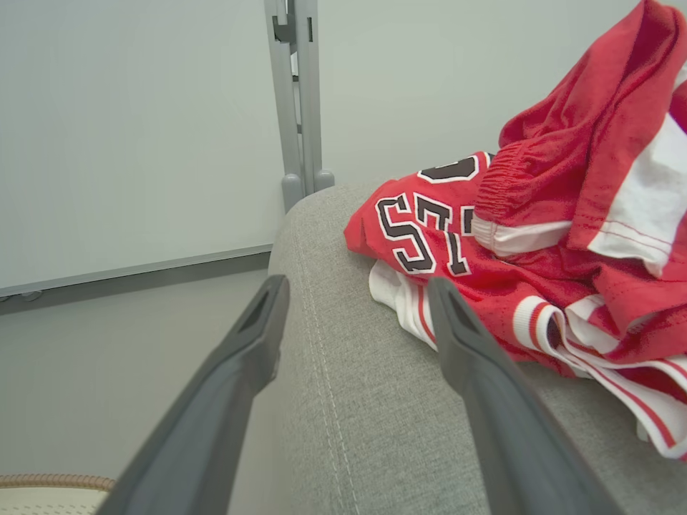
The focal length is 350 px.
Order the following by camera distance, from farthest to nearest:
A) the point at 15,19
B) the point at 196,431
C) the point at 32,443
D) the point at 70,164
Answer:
the point at 70,164 > the point at 32,443 > the point at 15,19 > the point at 196,431

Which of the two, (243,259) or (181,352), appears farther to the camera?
(243,259)

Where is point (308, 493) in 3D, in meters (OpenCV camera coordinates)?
(-0.020, 0.136, 0.200)

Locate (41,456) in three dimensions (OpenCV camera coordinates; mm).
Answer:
(-443, 292, 496)

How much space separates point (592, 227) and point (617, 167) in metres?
0.03

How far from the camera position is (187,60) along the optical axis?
546mm

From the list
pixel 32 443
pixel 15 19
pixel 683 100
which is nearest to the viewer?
pixel 683 100

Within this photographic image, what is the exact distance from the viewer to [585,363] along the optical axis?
0.522 ft

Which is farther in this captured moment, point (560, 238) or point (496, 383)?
point (560, 238)

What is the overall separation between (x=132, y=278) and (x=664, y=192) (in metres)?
0.92

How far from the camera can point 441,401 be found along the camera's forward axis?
0.19 metres

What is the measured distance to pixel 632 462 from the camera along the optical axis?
152 mm

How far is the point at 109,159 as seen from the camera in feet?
1.96

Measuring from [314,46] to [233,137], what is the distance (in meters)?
0.21

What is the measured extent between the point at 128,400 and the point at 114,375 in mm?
68

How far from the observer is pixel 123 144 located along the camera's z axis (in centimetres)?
58.8

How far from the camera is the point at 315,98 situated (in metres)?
0.63

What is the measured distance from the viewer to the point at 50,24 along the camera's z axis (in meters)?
0.47

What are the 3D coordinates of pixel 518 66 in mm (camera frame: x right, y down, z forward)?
(351, -385, 691)

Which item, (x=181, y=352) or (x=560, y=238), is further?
(x=181, y=352)

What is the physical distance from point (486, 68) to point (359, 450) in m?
0.73

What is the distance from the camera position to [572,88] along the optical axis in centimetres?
17.7

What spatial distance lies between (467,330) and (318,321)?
0.19m
